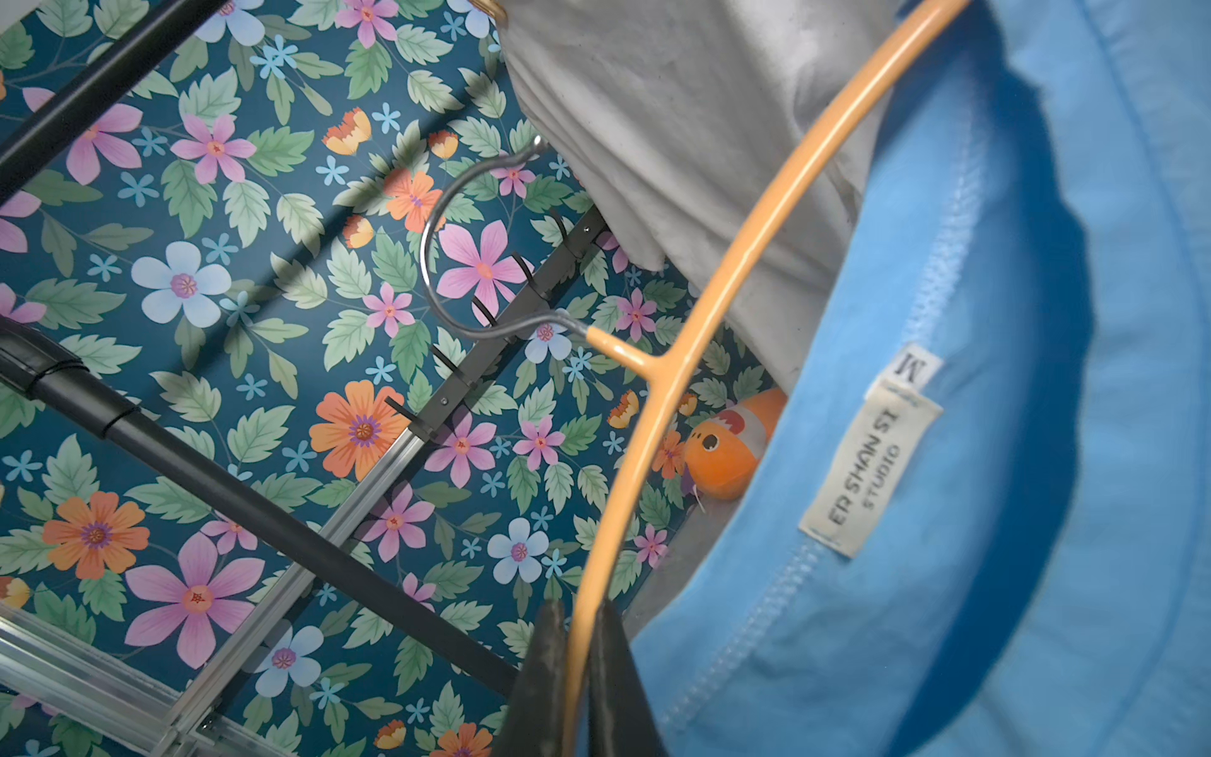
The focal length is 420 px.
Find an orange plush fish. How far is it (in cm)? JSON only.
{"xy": [729, 440], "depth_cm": 56.3}
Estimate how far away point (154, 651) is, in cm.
47.0
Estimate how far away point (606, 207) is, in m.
0.51
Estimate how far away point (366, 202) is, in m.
0.53
